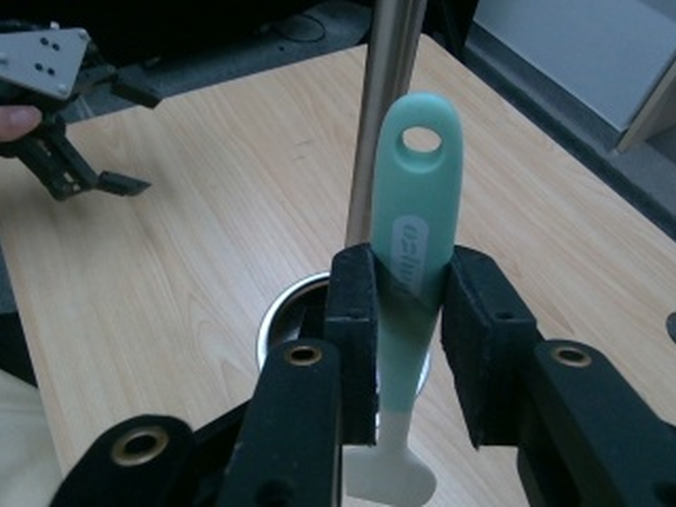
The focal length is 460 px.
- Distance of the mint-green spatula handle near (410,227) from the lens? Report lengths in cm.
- 9.3 cm
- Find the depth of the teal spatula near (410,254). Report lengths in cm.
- 9.7 cm
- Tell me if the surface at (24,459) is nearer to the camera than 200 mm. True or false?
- false
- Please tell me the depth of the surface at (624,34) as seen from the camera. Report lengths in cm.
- 127.1 cm
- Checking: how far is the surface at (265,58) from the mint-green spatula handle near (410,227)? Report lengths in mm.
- 1723 mm
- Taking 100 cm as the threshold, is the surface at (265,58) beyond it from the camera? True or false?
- true
